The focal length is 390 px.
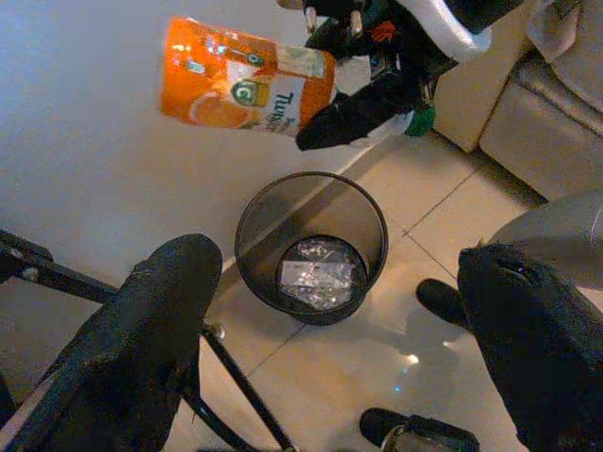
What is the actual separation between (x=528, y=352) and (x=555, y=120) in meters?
0.77

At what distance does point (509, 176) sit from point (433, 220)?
204 millimetres

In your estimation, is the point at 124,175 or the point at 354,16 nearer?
the point at 354,16

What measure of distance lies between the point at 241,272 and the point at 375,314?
12.74 inches

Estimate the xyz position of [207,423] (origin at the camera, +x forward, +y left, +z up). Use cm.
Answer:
(49.8, 12.6, -25.7)

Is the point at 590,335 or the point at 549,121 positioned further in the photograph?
the point at 549,121

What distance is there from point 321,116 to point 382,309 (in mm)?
644

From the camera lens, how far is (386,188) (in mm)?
894

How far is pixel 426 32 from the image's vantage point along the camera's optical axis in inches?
7.49

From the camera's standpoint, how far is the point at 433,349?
77.2cm

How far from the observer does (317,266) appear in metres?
0.84

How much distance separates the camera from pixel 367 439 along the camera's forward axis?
0.72 meters

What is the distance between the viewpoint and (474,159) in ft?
2.93

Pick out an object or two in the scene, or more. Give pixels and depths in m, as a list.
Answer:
- beige sofa [555, 104]: 0.672 m

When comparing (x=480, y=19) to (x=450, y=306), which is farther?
(x=450, y=306)

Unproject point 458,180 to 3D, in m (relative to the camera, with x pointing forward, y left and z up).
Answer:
(0.882, -0.354, 0.105)

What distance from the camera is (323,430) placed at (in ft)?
2.43

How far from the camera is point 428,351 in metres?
0.77
